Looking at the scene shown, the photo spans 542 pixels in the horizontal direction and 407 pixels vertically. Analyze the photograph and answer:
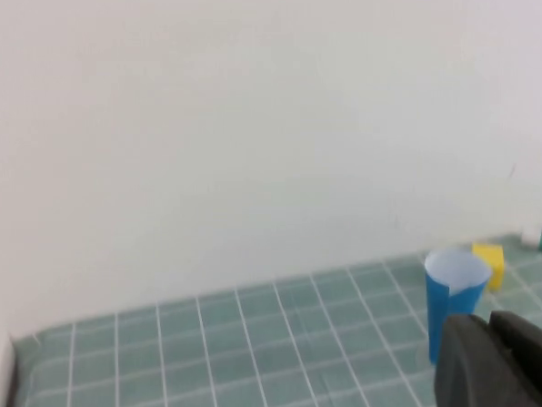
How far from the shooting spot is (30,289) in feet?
2.148

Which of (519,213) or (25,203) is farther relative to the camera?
(519,213)

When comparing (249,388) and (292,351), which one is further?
(292,351)

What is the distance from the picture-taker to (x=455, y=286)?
0.510 metres

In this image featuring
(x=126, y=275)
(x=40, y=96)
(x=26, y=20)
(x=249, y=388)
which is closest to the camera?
(x=26, y=20)

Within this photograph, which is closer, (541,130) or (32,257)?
(32,257)

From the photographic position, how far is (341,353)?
2.037 feet

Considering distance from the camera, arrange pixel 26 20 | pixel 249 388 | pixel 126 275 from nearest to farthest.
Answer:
1. pixel 26 20
2. pixel 249 388
3. pixel 126 275

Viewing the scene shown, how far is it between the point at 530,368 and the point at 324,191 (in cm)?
58.4

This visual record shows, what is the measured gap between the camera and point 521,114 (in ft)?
2.230

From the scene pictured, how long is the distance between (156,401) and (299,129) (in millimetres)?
331

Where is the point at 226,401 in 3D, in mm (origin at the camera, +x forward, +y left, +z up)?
(576, 46, -207)

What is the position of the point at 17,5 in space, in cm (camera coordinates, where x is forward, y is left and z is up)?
(49.1, 22.1, 17.3)

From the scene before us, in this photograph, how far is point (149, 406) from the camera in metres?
0.578

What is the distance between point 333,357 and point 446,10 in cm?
39.2

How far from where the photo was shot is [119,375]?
615mm

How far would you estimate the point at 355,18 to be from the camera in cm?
56.6

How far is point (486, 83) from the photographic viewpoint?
0.645m

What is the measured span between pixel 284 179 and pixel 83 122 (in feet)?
0.755

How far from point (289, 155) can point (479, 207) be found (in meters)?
0.288

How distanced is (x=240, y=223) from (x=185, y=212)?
70 mm

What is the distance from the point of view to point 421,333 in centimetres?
64.0

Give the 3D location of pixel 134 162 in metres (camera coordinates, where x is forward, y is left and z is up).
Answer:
(0.597, 0.147, 0.044)
